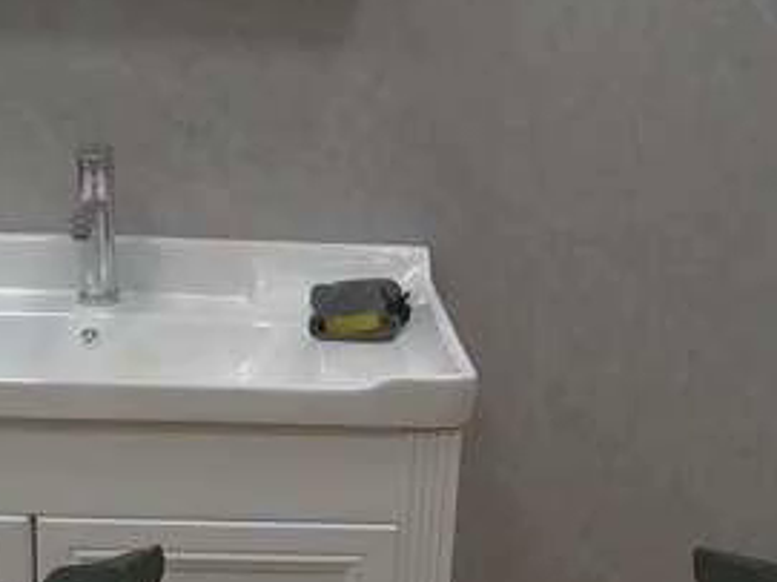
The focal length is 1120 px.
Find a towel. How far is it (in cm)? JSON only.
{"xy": [356, 311], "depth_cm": 125.0}
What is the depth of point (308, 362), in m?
1.191
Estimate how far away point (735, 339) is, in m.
1.494
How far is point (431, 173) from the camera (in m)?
1.419
